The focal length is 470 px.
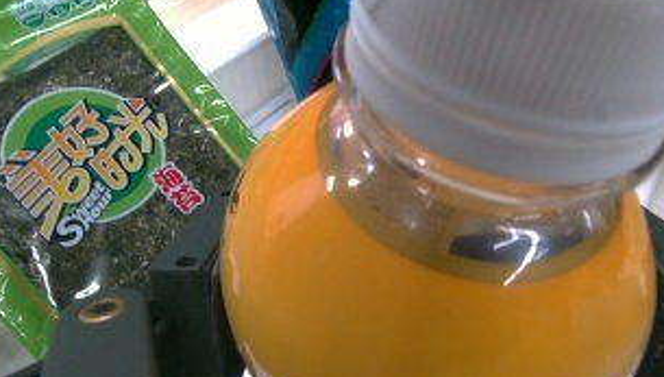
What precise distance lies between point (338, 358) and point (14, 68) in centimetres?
17.2

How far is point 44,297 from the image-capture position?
160 millimetres

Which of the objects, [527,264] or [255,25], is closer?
[527,264]

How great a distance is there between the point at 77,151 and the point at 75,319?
129mm

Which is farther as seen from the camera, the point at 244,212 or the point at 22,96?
the point at 22,96

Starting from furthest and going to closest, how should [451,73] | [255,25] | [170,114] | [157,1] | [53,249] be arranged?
[157,1], [255,25], [170,114], [53,249], [451,73]

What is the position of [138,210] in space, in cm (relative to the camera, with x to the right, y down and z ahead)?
(-7.2, 0.8, 18.1)

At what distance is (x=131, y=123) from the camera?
7.45 inches

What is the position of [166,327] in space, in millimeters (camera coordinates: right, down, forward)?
(-24, 20, 71)

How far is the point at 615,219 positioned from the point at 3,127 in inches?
7.31

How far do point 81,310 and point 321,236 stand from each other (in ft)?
0.12

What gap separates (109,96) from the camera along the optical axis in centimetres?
18.7

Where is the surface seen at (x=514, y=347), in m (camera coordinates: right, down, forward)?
(0.021, 0.019, 0.054)

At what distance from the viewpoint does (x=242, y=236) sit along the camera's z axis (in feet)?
0.22

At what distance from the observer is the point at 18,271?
0.517 feet

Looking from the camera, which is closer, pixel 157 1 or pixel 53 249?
pixel 53 249

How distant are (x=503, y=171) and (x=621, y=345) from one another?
0.097 ft

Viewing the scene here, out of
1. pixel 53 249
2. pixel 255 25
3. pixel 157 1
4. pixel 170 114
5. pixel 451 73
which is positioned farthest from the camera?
pixel 157 1

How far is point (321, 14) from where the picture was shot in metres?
0.19

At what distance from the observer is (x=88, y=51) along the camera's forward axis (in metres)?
0.19

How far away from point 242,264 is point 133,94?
0.15 meters

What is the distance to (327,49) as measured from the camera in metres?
0.20

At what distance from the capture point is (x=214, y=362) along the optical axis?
7.5 cm
